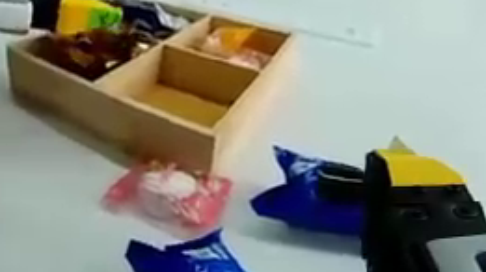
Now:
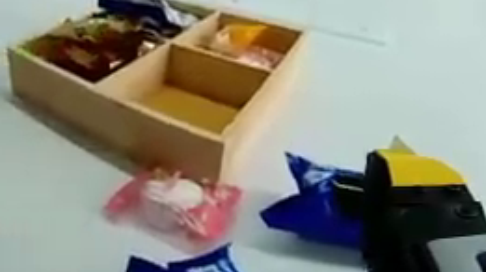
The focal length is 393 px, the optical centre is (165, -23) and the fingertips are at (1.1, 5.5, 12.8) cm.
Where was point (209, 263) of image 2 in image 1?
[203, 246]
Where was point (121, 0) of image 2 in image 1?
[116, 4]
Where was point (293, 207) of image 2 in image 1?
[281, 196]
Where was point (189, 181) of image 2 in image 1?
[183, 173]
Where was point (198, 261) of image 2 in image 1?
[193, 244]
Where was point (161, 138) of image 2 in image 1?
[155, 132]
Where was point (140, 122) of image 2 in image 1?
[136, 117]
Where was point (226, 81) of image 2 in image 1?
[216, 80]
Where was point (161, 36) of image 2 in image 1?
[154, 37]
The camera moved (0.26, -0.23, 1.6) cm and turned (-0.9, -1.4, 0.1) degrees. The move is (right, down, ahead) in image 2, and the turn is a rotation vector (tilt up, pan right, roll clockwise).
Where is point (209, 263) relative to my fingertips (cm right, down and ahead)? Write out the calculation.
In image 1: (203, 246)
Lens distortion: too large to triangulate
Depth by eye ≈ 14.3 cm
Right of the camera ≈ 2.0 cm
Down from the camera ≈ 13.0 cm
From the fingertips = (right, down, depth) − fingertips = (2.0, 13.0, 14.3) − (1.1, 5.5, 12.8) = (0.9, 7.5, 1.5) cm
Is that point where the fingertips would close? no
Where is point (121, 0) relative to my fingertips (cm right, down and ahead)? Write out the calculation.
In image 1: (116, 4)
Lens distortion: small
With the camera's turn undone = (116, 4) rotated by (0.9, 1.4, -0.1) degrees = (126, -2)
Disparity in x = 126 − 121 = 5 px, too small to triangulate
Depth by eye ≈ 37.9 cm
Right of the camera = (x − centre x) × depth / focal length = (121 − 165) × 37.9 / 393 = -4.2 cm
Down from the camera = (y − centre y) × depth / focal length = (0 − (-23)) × 37.9 / 393 = 2.2 cm
From the fingertips = (right, down, depth) − fingertips = (-4.2, 2.2, 37.9) − (1.1, 5.5, 12.8) = (-5.3, -3.3, 25.1) cm
Is that point where the fingertips would close? no
